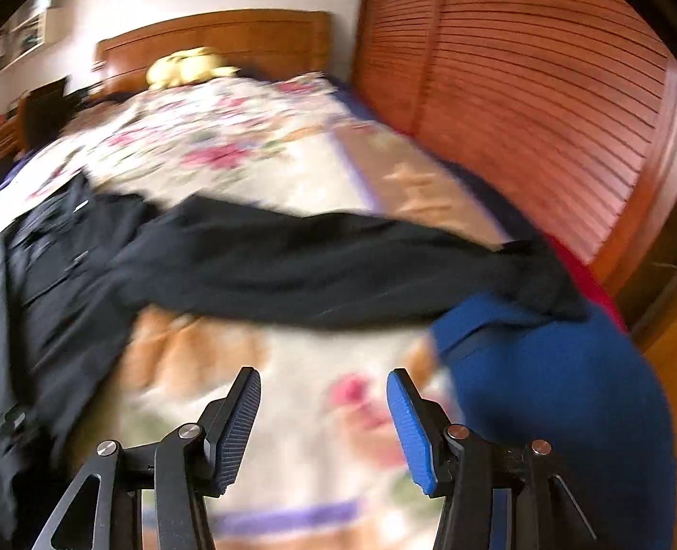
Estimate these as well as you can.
the spot at (160,104) vs the spot at (245,307) nearer camera	spot at (245,307)
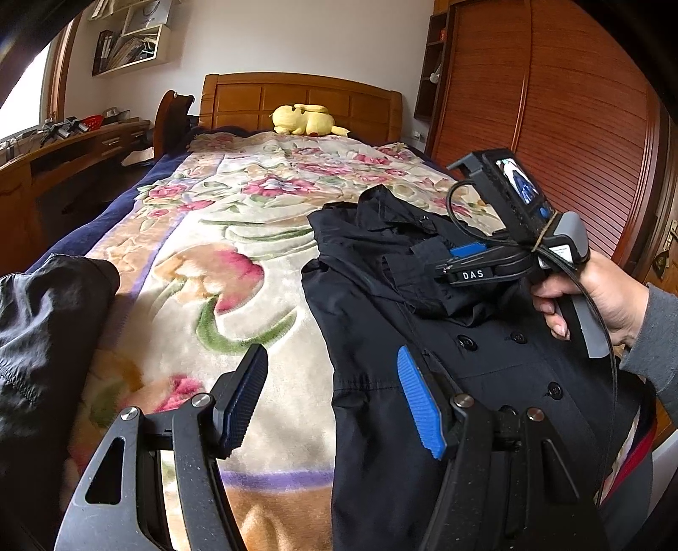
the spot at (148,241) vs the spot at (127,331) nearer camera	spot at (127,331)
